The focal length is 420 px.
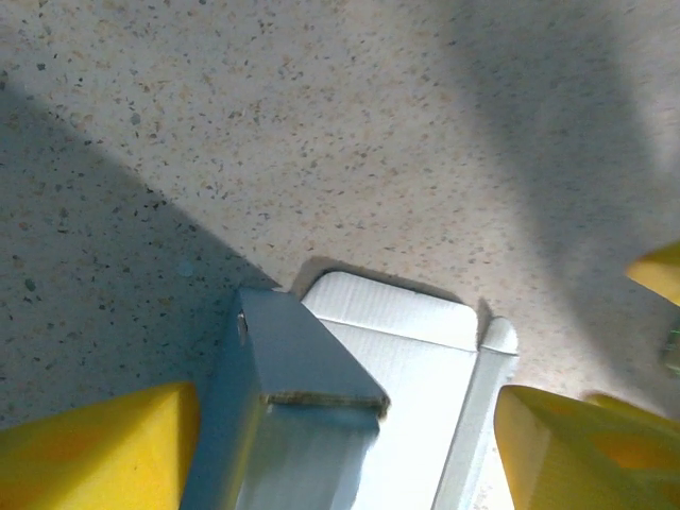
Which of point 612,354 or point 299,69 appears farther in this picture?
point 612,354

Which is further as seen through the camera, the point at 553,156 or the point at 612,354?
the point at 612,354

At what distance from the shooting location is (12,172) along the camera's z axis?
17.0 centimetres

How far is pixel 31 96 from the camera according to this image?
0.556 ft

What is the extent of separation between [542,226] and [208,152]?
219 mm

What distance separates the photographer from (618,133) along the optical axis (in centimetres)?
29.7

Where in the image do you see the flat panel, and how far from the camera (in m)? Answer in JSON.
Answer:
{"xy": [414, 361], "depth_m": 0.255}

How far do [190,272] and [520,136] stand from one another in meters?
0.216

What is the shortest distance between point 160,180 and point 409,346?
166 millimetres

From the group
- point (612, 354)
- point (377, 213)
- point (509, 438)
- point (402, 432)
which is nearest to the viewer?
point (509, 438)

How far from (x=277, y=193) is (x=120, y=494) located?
16.3 centimetres

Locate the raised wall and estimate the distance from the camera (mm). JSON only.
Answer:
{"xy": [287, 393], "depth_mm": 88}

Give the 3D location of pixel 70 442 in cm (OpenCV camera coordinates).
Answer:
(-4.6, 3.2, 7.0)

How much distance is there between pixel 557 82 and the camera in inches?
10.63

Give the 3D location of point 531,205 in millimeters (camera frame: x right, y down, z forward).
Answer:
(128, -33, 275)

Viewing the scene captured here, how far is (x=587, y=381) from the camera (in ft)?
1.037

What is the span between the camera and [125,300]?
0.192 metres

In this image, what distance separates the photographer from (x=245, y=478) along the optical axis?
0.281 ft

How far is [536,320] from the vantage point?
288 mm
